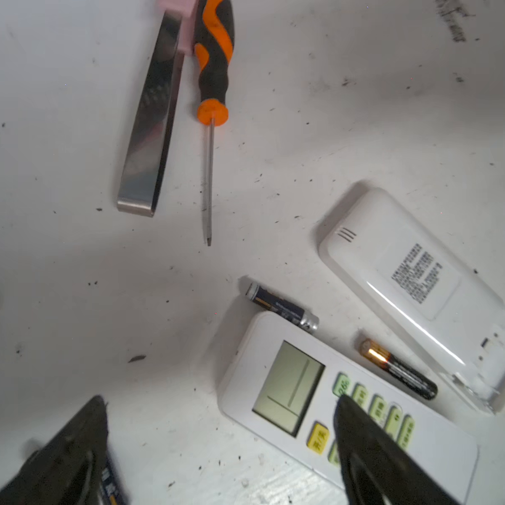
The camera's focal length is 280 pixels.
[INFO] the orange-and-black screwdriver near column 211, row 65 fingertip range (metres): 0.17
